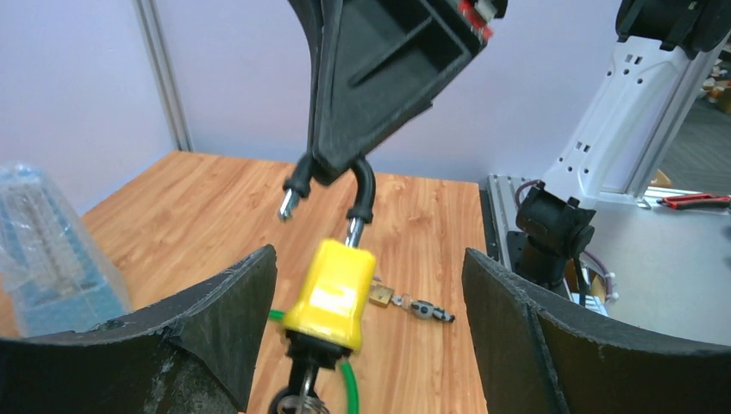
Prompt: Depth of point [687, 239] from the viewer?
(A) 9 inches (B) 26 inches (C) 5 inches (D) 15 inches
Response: (B)

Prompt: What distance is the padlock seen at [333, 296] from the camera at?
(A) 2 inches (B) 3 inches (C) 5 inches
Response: (C)

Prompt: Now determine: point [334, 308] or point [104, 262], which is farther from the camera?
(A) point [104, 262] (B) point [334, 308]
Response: (A)

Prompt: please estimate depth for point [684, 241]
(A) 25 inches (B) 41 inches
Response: (A)

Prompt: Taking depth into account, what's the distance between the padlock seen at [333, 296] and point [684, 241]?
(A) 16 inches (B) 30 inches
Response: (B)

